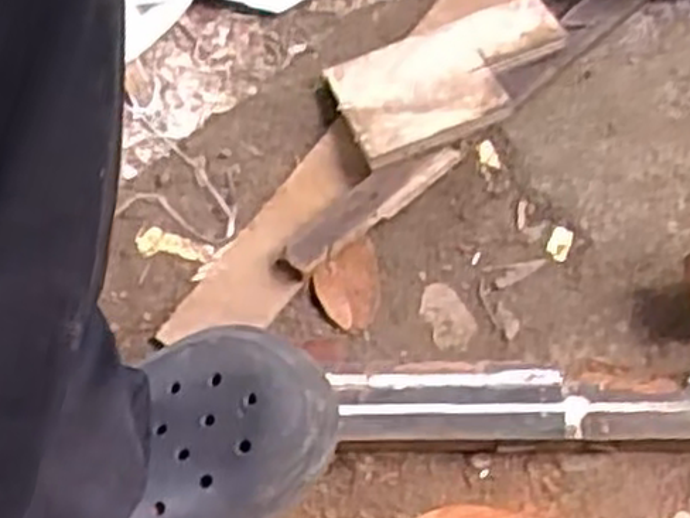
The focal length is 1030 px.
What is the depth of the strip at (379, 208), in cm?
74.1
